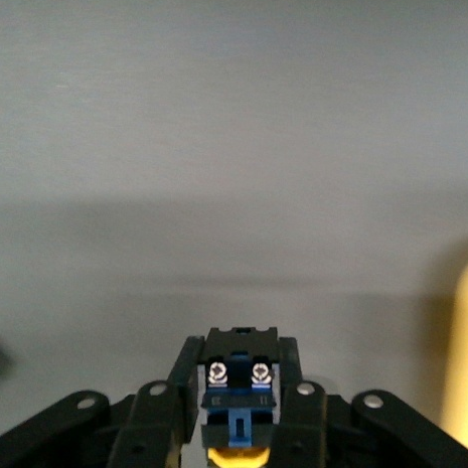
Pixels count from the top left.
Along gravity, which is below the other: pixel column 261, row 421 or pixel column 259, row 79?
pixel column 259, row 79
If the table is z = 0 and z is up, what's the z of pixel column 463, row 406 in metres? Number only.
0.032
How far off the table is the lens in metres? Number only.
0.240
